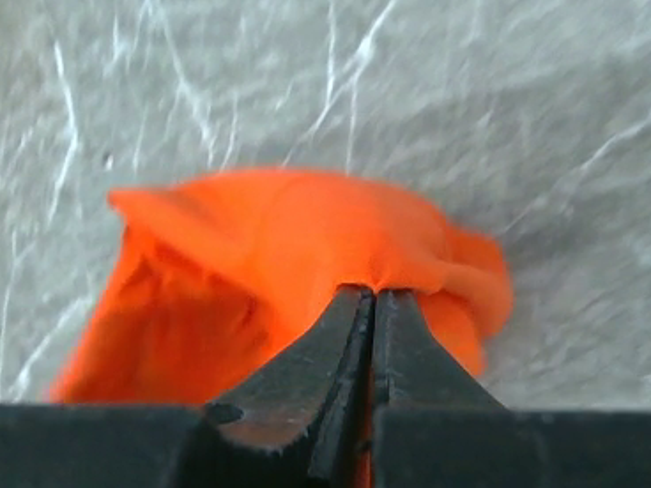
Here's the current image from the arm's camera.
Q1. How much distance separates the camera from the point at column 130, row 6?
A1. Approximately 58.4 cm

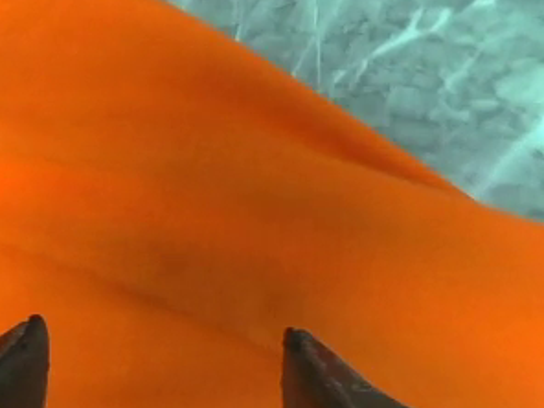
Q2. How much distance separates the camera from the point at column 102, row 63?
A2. Approximately 19.8 cm

